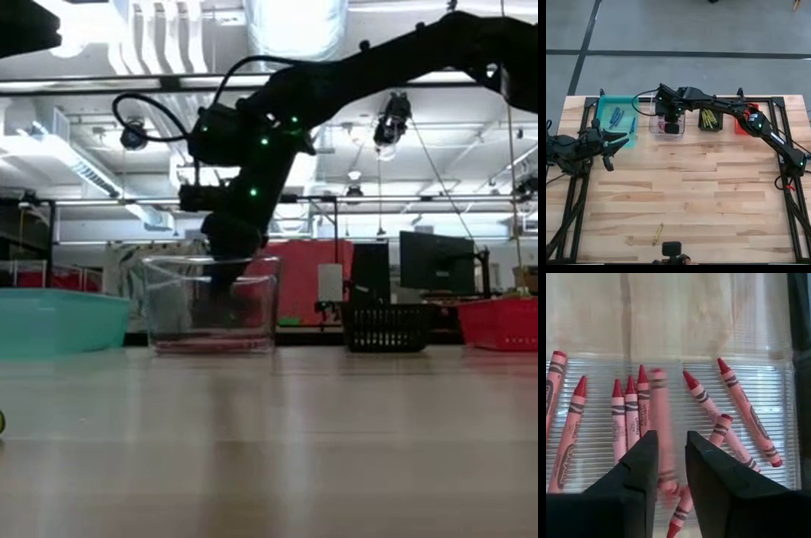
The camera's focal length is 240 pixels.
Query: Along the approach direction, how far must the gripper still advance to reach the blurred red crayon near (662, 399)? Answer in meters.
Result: approx. 0.066 m
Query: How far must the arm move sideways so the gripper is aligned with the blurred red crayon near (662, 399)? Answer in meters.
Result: left by 0.003 m
